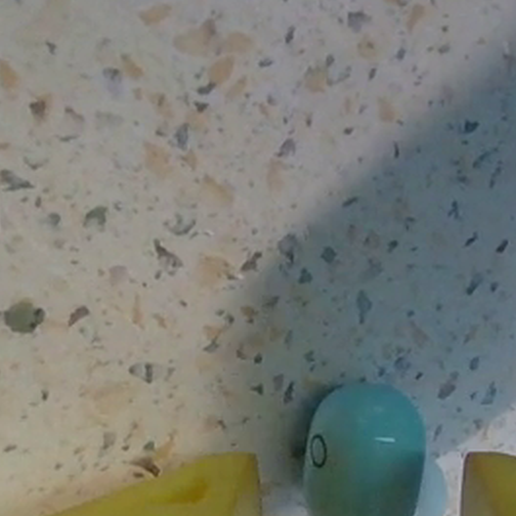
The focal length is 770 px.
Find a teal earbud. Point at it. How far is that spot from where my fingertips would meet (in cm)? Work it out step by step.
Where the fingertips would meet: at (362, 493), depth ≈ 9.3 cm
Teal earbud: at (366, 462), depth ≈ 9.0 cm
Forward = object depth - fingertip depth = 9.0 - 9.3 = -0.3 cm
Right of the fingertips ≈ 0.0 cm
Down from the fingertips ≈ -0.5 cm
Distance = √(forward² + right² + down²) = √((-0.3)² + 0.0² + (-0.5)²) = 0.6 cm
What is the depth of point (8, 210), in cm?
7.2
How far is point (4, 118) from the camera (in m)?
0.070
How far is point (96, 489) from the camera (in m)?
0.086
